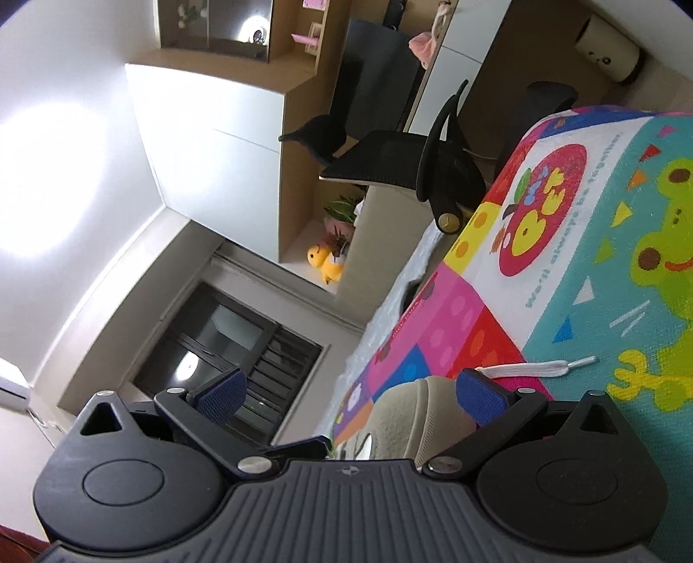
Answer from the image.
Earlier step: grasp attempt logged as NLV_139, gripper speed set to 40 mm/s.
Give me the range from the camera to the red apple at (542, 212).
The estimated depth of the red apple at (542, 212) from the camera is 0.21m.

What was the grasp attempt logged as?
NLV_139

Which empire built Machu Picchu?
The Inca Empire built Machu Picchu.

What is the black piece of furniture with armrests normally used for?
Sitting on

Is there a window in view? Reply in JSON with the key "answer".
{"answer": "yes"}

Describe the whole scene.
The view is tilted, showing a room with white walls, a window, and white and wood-toned cabinets. A colorful surface with cartoon pictures fills the right side, with a white cord-like item and a greyish-beige fabric item on it. Dark gripper parts are visible along the bottom edge.

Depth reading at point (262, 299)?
The z-distance from the camera to point (262, 299) is 3.21m.

